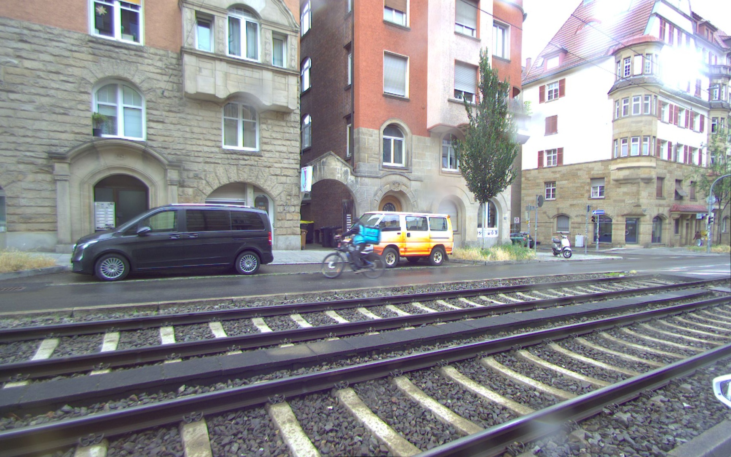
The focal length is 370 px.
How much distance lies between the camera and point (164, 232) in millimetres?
9540

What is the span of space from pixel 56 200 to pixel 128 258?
5.03m

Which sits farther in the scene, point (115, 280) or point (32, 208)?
point (32, 208)

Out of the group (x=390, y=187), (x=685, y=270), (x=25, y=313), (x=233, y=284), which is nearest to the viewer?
(x=233, y=284)

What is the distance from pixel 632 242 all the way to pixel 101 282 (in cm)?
3774

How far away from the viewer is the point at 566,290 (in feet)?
31.9

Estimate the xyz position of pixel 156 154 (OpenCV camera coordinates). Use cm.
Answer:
(-746, -260, 1321)

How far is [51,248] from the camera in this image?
12.0 metres

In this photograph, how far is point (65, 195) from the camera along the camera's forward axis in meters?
12.1

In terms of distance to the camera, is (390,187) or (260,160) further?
(390,187)

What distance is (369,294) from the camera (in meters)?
8.05

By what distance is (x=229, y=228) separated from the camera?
1033 cm

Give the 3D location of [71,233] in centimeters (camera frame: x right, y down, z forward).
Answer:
(-977, 6, 1234)

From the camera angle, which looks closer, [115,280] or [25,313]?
[115,280]

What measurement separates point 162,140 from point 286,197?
16.4 feet

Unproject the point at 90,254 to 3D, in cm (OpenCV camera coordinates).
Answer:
(-655, 53, 885)

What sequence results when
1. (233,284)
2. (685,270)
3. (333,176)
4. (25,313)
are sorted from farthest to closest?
1. (333,176)
2. (685,270)
3. (25,313)
4. (233,284)

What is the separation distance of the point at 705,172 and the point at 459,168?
2831 cm

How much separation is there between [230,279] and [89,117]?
26.3 ft

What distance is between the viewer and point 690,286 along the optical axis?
31.6ft

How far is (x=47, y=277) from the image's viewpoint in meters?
8.83

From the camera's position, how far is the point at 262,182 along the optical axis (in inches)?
610

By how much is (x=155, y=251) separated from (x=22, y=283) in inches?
102
